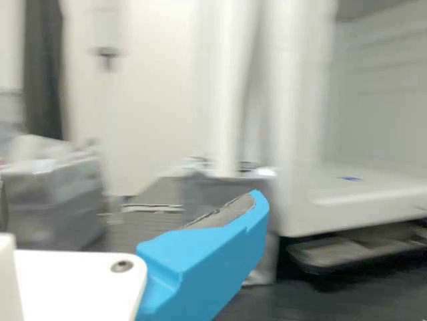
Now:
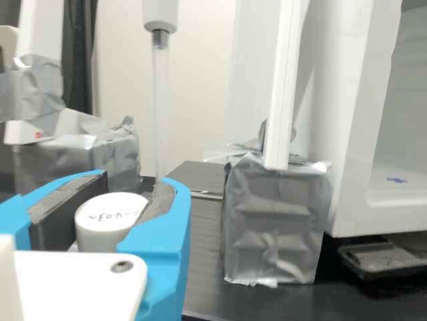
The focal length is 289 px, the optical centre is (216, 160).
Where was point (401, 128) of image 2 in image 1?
[356, 130]
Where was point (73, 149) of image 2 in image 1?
[29, 174]
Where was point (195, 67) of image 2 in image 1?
[165, 86]
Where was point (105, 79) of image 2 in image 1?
[75, 103]
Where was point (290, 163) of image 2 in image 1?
[238, 170]
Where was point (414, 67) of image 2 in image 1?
[362, 73]
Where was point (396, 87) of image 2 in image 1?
[348, 92]
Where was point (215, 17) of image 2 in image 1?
[179, 36]
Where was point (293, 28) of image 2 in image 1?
[228, 47]
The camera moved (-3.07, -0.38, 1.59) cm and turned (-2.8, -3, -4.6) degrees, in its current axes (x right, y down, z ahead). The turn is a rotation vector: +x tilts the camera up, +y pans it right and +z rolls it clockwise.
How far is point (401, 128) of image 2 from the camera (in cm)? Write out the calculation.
In image 1: (356, 130)
Lens distortion: small
With the camera's turn undone = (356, 130) rotated by (2.8, 3, 4.6) degrees = (379, 127)
Shift in x = 379 - 401 = -22 px
Pixels from centre = 379 - 216 = 163 px
Depth = (focal length * move right - pixels from centre * move ahead) / shift = (289 * (-3.07) - 163 * 1.59) / (-22) = (-887.23 - 259.17) / (-22) = -1146.4 / (-22) = 52.1 cm
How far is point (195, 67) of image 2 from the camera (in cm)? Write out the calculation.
In image 1: (165, 86)
Lens distortion: small
With the camera's turn undone = (165, 86) rotated by (2.8, 3, 4.6) degrees = (187, 68)
Shift in x = 187 - 195 = -8 px, too small to triangulate
Depth: about 93.1 cm
